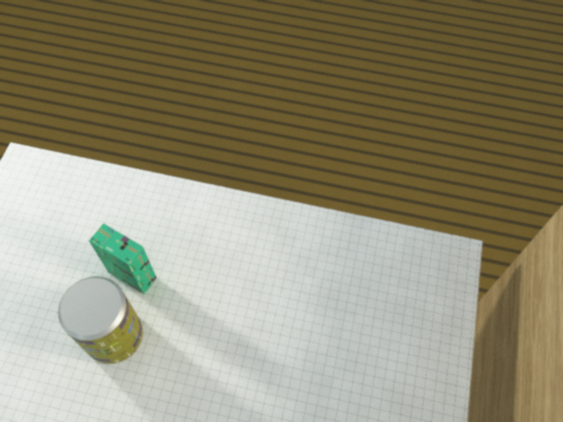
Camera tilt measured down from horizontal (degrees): 62 degrees
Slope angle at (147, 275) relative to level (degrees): 90 degrees
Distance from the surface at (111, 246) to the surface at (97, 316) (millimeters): 89 mm
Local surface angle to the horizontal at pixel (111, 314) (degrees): 0 degrees
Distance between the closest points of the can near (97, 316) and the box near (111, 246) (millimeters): 26 mm
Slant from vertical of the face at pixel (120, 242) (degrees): 90 degrees
